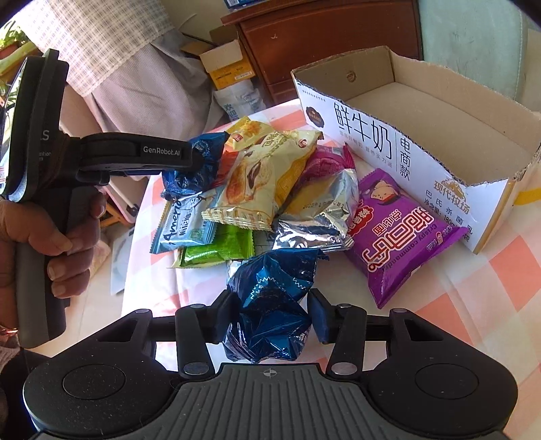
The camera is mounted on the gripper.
1. I'm trying to figure out if the open milk carton box at x=389, y=141 or the spot at pixel x=356, y=316 is closer to the camera. Which?
the spot at pixel x=356, y=316
2. Guess how far the croissant packet at x=257, y=182 is from the lens. No need to be exact.
199 mm
3. By how much does the camera's distance to the spot at pixel x=366, y=37 exceed its distance to the spot at pixel x=98, y=154? No need to be exact.
328 mm
